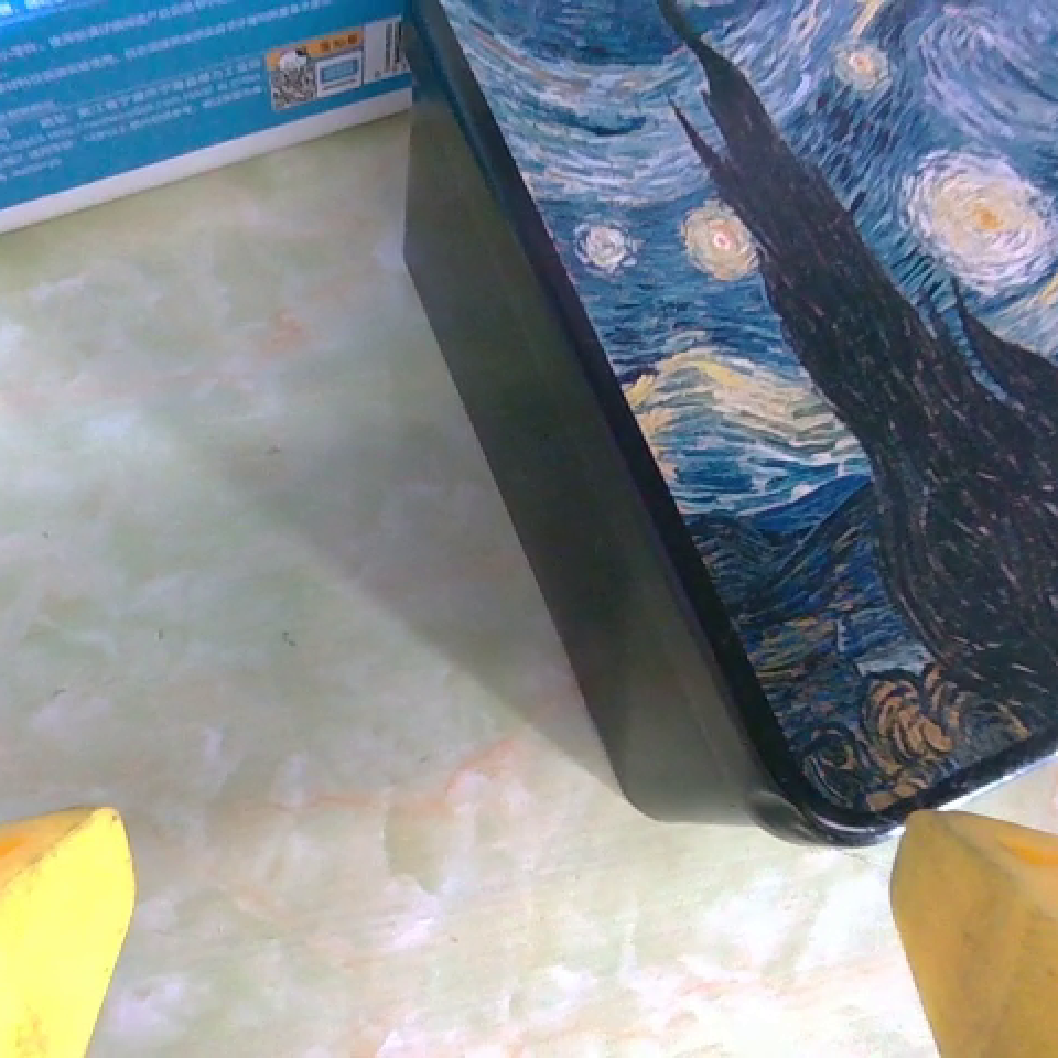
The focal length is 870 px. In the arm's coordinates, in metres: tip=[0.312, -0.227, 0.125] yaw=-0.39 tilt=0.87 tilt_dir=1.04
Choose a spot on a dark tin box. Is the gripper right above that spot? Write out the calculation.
Dark tin box: at (812, 292)
Going straight down, the gripper lands at: (435, 821)
Offset right in the image ~ 0.055 m
Offset up in the image ~ 0.087 m
Image right, in the arm's axes = (cos(yaw), sin(yaw)) = (cos(-0.39), sin(-0.39)) = (0.925, -0.380)
Image up, in the arm's axes = (-sin(yaw), cos(yaw)) = (0.380, 0.925)
Move = offset right * image right + offset up * image up = 0.055 * (0.925, -0.380) + 0.087 * (0.380, 0.925) = (0.084, 0.060) m
New position = tip + move = (0.312, -0.227) + (0.084, 0.060) = (0.396, -0.167) m
Distance to move = sqrt(0.084**2 + 0.060**2) = 0.103 m
Lined up (within 0.02 m)? 0.103 >= 0.02, so no
